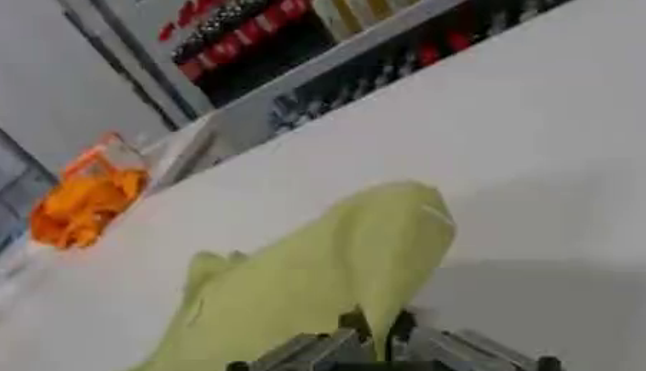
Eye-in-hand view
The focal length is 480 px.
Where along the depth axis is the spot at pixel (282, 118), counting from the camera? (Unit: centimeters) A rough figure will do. Somewhere near 143 cm.
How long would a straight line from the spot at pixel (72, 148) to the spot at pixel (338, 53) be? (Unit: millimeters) Somewhere around 2207 mm.
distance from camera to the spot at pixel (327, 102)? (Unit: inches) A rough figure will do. Around 52 in.
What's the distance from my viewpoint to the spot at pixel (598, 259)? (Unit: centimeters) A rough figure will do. The depth is 21 cm.
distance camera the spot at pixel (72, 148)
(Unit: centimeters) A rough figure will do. The depth is 277 cm.
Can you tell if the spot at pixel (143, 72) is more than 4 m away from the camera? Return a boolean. False
